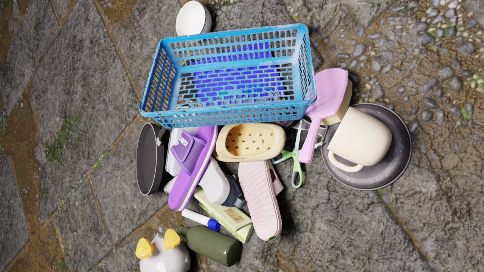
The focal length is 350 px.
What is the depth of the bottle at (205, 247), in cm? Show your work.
Opposite edges: (176, 228), (240, 257)
True size across the view ≈ 19.5 cm
Size in the image = √((240 - 176)² + (257 - 228)²) = 70 px
Depth = focal length × true size / size in the image = 350 × 19.5 / 70 = 97.5 cm
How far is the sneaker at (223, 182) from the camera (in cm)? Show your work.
Opposite edges: (204, 172), (241, 208)
True size across the view ≈ 13.8 cm
Size in the image = √((241 - 204)² + (208 - 172)²) = 52 px
Depth = focal length × true size / size in the image = 350 × 13.8 / 52 = 92.9 cm
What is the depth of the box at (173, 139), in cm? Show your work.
Opposite edges: (193, 126), (171, 175)
True size across the view ≈ 15.3 cm
Size in the image = √((193 - 171)² + (175 - 126)²) = 54 px
Depth = focal length × true size / size in the image = 350 × 15.3 / 54 = 99.2 cm
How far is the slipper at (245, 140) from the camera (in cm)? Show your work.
Opposite edges: (216, 142), (285, 142)
True size across the view ≈ 17.3 cm
Size in the image = 285 - 216 = 69 px
Depth = focal length × true size / size in the image = 350 × 17.3 / 69 = 87.8 cm
